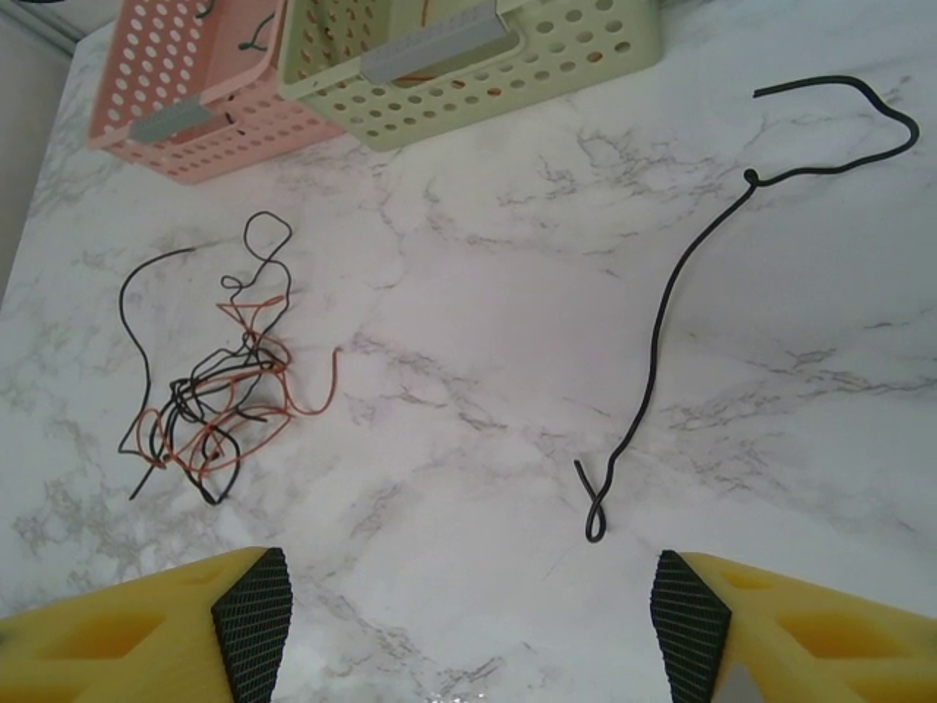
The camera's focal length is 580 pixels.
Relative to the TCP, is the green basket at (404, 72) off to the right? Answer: No.
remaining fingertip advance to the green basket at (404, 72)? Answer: 26.0 cm.
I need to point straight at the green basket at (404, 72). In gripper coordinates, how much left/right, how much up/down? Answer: 3.5 cm to the left; 7.4 cm up.
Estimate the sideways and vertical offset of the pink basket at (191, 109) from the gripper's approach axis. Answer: 18.6 cm to the left; 5.4 cm up.
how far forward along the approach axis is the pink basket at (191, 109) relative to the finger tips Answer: 34.2 cm.
